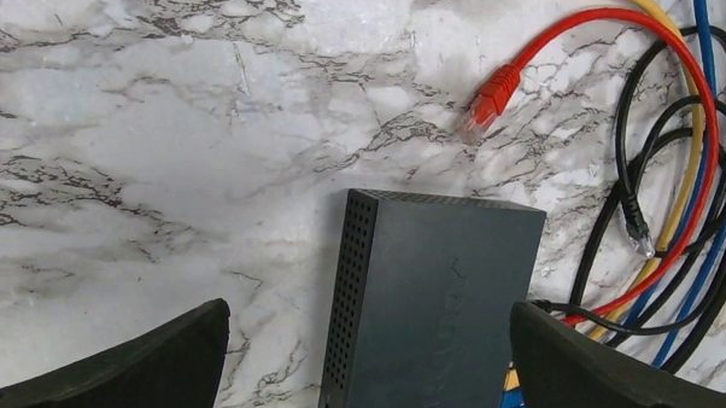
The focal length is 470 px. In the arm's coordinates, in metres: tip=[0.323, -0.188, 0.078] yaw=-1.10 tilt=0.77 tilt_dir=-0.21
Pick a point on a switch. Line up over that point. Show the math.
Switch: at (434, 343)
Spot straight below the gripper: (295, 258)
Offset right in the image ≈ 0.057 m
Offset up in the image ≈ -0.045 m
Image right, in the arm's axes = (cos(yaw), sin(yaw)) = (cos(-1.10), sin(-1.10)) = (0.454, -0.891)
Image up, in the arm's axes = (-sin(yaw), cos(yaw)) = (0.891, 0.454)
Move = offset right × image right + offset up × image up = 0.057 × (0.454, -0.891) + (-0.045) × (0.891, 0.454) = (-0.014, -0.071) m
Target = tip + move = (0.323, -0.188) + (-0.014, -0.071) = (0.309, -0.259) m
Distance to move = √((-0.014)² + (-0.071)²) = 0.072 m
Lined up before the move (within 0.02 m)? 0.072 ≥ 0.02, so no
